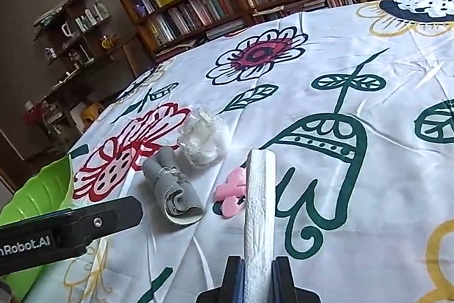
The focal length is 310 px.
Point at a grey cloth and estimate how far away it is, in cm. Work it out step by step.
Location: (173, 192)
Edge pixels: (155, 198), (188, 179)
Apparent size = √((188 - 155)² + (198 - 179)²) = 38 px
Physical size ≈ 2.8 cm
Distance from the camera = focal length · physical size / apparent size = 310 · 2.8 / 38 = 22.8 cm
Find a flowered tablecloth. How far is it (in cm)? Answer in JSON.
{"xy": [433, 143], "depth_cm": 17.1}
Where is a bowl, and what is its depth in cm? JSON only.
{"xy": [37, 192], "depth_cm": 33.2}
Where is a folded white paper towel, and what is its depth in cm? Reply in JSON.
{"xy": [258, 202], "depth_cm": 13.2}
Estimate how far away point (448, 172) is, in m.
0.153
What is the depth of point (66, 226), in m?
0.120
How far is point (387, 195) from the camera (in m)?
0.162
